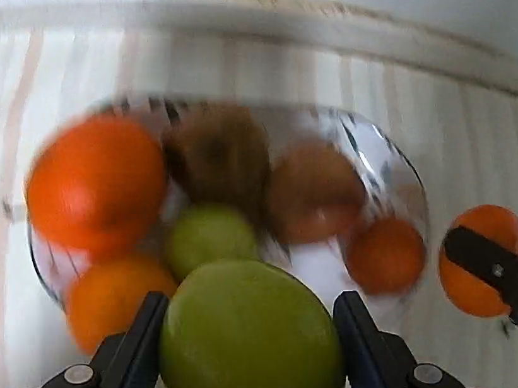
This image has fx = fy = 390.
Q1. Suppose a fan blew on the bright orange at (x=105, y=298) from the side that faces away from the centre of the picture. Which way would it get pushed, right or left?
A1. Right

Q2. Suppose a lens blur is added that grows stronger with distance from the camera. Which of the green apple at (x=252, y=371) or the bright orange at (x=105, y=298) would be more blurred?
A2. The bright orange

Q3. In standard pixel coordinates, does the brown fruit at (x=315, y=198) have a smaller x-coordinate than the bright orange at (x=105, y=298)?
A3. No

